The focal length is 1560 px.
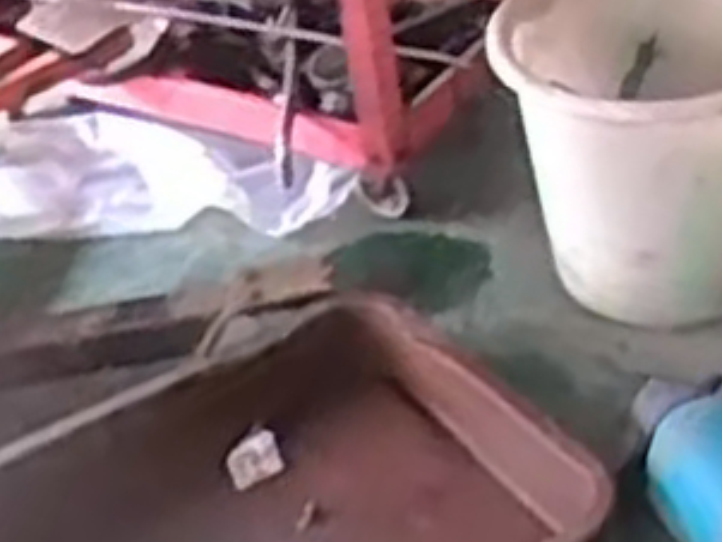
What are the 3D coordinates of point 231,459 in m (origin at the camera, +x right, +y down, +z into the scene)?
(-0.114, 0.171, 1.517)

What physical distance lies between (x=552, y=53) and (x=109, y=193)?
566mm

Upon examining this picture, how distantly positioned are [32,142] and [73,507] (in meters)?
0.715

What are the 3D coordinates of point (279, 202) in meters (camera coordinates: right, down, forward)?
(-0.090, -0.080, 1.840)

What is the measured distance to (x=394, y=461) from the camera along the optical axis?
4.987 ft

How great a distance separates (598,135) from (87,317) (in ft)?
1.798

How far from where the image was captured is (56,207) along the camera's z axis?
1905 millimetres

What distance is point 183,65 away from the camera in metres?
1.918

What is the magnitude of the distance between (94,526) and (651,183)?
587 millimetres

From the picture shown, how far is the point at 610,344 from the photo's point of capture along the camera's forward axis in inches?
63.81

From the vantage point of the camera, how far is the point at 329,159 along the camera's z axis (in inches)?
70.84

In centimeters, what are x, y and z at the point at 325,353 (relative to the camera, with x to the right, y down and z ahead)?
(-3.1, 7.8, 156.1)

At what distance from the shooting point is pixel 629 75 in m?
1.648

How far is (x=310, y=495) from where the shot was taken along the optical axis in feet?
4.936

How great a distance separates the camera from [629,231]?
1.565 meters

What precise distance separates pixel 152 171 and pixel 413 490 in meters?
0.635

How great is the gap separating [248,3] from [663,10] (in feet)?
1.955

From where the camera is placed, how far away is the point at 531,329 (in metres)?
1.659
